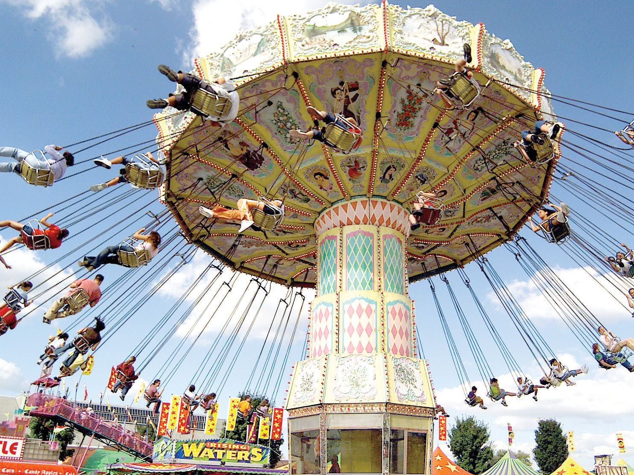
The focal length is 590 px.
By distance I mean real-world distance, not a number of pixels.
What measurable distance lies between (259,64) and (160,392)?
36.8 ft

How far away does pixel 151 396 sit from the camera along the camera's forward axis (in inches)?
726

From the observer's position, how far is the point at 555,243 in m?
14.5

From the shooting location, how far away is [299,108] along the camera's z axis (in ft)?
43.4

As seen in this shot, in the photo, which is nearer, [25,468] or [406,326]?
[406,326]

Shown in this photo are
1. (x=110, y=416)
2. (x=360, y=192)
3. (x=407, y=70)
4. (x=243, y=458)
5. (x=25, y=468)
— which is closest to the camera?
(x=407, y=70)

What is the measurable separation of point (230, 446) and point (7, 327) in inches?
757

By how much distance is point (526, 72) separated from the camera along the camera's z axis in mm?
12882

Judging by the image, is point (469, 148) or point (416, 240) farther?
point (416, 240)

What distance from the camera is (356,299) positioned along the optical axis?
13917 millimetres

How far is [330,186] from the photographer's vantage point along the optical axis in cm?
1528

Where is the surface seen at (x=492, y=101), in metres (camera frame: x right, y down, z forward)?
(3.87, -3.00, 12.68)

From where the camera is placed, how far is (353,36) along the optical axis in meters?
11.8

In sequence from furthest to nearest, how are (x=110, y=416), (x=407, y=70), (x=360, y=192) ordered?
(x=110, y=416)
(x=360, y=192)
(x=407, y=70)

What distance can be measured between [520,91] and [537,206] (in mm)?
4732

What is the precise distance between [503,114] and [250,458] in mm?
23566

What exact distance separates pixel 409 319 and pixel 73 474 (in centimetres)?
1530

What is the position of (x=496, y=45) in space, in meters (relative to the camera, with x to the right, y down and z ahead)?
(3.87, -4.15, 12.35)

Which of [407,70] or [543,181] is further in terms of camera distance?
[543,181]

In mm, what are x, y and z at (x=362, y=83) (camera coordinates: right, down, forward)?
(987, -3294, 12479)

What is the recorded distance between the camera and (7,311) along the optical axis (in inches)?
517

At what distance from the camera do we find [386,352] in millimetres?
13403

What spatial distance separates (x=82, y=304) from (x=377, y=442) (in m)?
7.13
